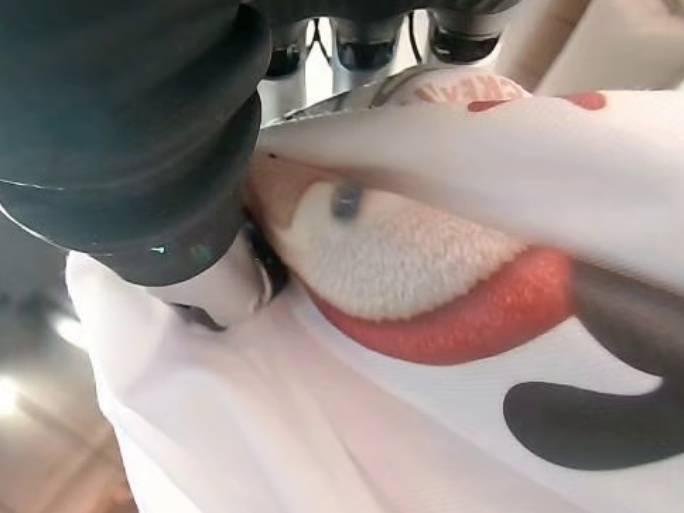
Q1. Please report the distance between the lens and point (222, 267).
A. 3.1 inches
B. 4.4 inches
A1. A. 3.1 inches

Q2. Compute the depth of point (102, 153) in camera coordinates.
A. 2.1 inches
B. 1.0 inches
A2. A. 2.1 inches

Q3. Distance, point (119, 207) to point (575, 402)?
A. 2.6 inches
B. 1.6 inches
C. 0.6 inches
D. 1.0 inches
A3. A. 2.6 inches

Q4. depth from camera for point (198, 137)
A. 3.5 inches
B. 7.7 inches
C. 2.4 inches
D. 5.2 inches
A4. C. 2.4 inches

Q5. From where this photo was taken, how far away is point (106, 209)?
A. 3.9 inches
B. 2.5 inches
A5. B. 2.5 inches

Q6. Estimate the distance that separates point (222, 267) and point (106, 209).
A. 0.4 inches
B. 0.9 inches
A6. B. 0.9 inches

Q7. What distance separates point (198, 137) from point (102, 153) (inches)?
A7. 0.5 inches.

